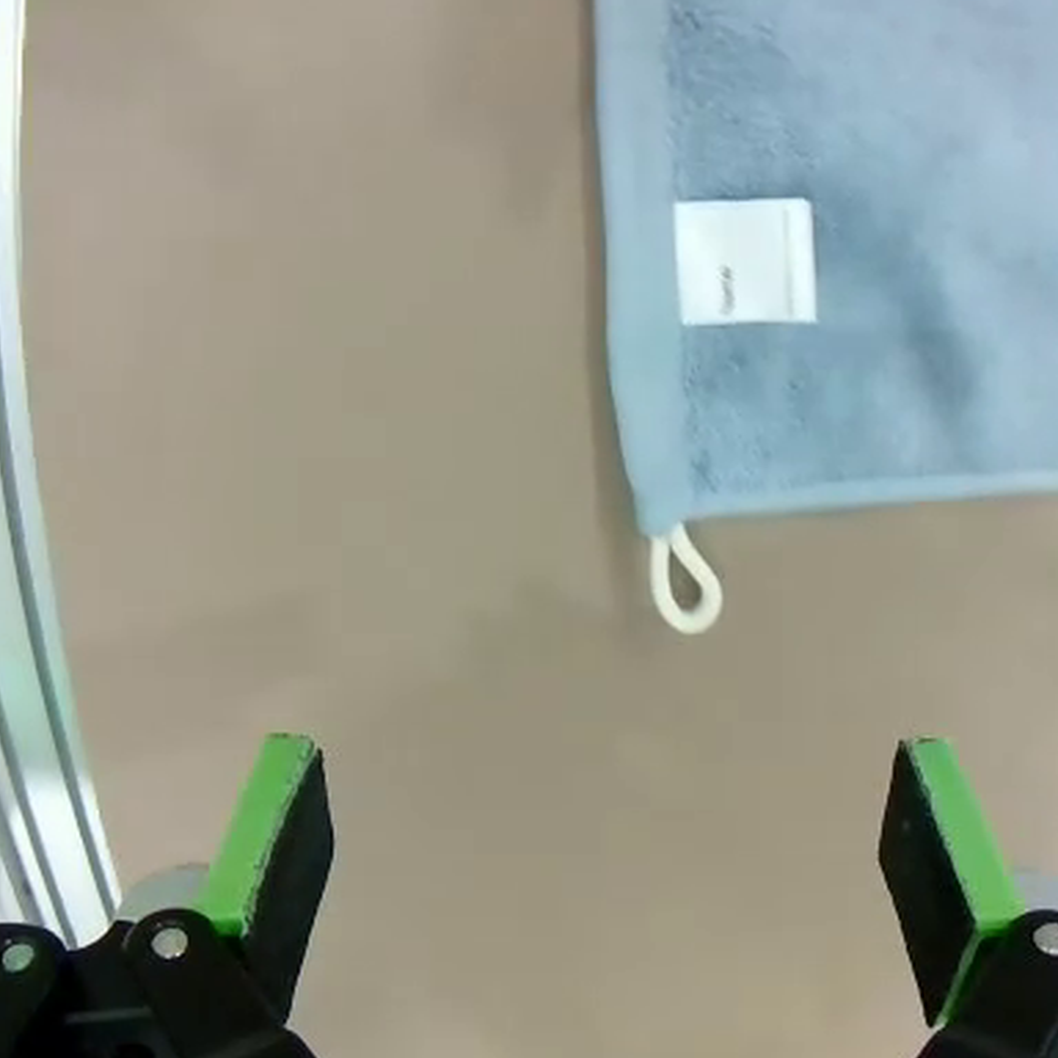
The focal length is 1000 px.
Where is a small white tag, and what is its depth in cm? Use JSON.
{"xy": [745, 252], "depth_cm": 24.8}
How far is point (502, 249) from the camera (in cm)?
23.9
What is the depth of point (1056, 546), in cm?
29.2
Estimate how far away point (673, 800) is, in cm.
29.4
